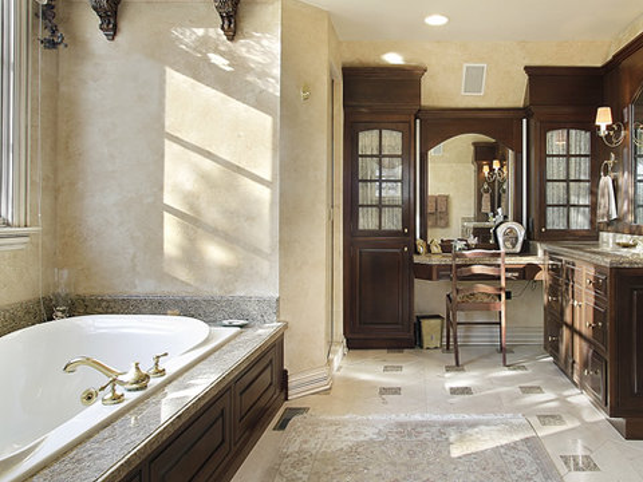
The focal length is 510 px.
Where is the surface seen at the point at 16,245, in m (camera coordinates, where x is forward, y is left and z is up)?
(2.98, 1.56, -0.01)

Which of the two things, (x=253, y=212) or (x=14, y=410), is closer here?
(x=14, y=410)

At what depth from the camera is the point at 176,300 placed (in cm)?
328

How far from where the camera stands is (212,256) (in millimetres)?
3289

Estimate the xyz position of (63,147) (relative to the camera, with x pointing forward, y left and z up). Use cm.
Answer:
(336, 153, 58)

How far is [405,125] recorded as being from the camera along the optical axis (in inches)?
168

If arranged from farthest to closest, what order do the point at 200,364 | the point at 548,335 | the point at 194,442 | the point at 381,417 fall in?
the point at 548,335, the point at 381,417, the point at 200,364, the point at 194,442

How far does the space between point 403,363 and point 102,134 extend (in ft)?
8.57

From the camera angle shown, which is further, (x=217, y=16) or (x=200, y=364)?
(x=217, y=16)

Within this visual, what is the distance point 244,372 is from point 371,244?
2.09 meters

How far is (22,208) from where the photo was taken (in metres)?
3.09

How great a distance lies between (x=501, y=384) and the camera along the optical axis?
3383 millimetres

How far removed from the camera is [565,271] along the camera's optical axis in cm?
334

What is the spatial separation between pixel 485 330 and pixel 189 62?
126 inches

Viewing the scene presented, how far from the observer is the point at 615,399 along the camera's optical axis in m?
2.54

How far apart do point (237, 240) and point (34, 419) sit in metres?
1.31

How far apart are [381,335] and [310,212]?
5.16 ft

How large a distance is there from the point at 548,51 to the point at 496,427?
2950 millimetres

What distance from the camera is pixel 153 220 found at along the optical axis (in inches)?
131

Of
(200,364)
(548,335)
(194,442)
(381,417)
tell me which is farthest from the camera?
(548,335)

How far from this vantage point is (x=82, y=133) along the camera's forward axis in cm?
335

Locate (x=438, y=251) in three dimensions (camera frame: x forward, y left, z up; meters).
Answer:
(4.41, -1.05, -0.09)
